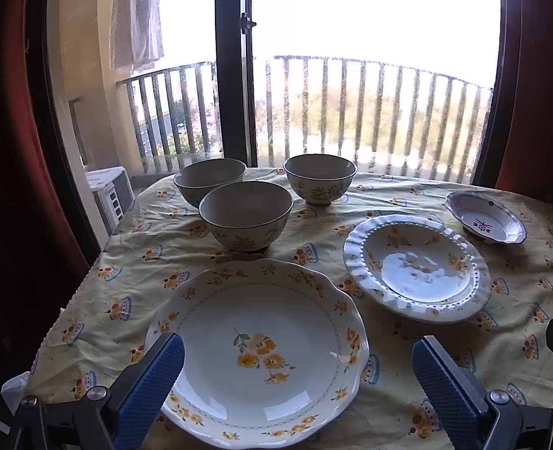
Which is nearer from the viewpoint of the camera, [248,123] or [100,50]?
[248,123]

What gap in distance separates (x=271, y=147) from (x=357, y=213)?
1.471 feet

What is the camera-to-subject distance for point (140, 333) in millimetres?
277

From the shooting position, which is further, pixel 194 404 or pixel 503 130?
pixel 503 130

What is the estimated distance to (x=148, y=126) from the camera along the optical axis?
2235 millimetres

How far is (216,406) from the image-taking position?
0.203 meters

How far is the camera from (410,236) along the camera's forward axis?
14.85 inches

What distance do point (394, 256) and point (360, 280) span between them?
0.317 ft

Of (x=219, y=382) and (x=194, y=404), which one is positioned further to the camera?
(x=219, y=382)

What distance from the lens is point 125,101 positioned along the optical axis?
210.2cm

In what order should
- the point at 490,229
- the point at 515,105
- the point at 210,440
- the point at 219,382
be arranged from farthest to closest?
the point at 515,105, the point at 490,229, the point at 219,382, the point at 210,440

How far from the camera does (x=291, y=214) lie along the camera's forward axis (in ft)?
1.536

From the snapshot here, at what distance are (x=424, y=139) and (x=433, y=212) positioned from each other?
0.396 metres

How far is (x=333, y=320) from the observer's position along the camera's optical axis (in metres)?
0.264

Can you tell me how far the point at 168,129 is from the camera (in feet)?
7.329

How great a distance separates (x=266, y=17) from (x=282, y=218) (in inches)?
24.06

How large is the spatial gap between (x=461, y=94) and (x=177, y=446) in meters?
0.968

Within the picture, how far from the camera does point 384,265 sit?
0.344 meters

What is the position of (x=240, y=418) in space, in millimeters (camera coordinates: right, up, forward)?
(-33, -158, 191)

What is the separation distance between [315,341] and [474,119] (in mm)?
822

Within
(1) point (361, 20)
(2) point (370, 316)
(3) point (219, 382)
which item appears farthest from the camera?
(1) point (361, 20)

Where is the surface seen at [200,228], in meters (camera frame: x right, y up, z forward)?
(-0.122, -0.004, 0.443)

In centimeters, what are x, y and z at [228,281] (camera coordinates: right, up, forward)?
(-5.5, -6.3, 31.2)
